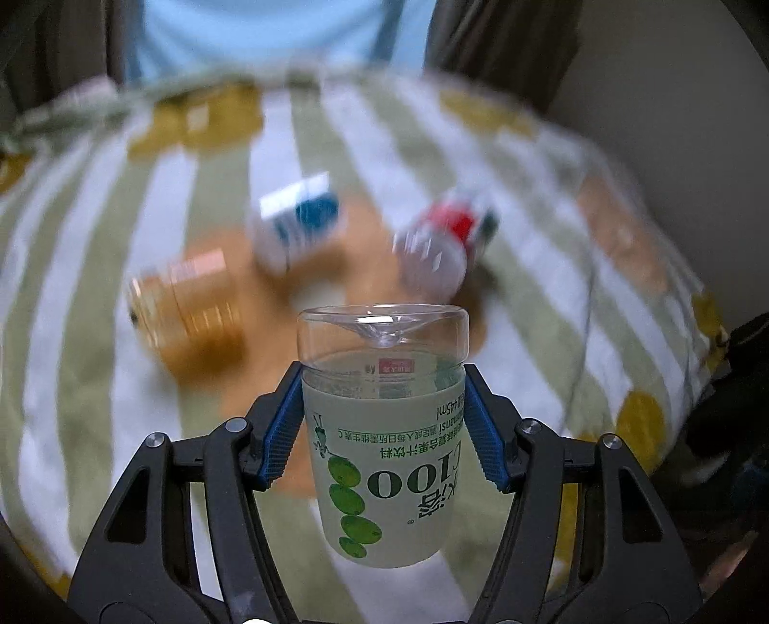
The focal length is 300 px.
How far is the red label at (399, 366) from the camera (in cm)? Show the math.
True size: about 1.1 cm
Edge pixels: (378, 366), (414, 366)
Apparent size = 414 - 378 = 36 px
Depth = focal length * true size / apparent size = 300 * 1.1 / 36 = 9.2 cm
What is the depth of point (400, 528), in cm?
9.1
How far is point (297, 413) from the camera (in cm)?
10.6
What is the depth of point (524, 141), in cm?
54.1
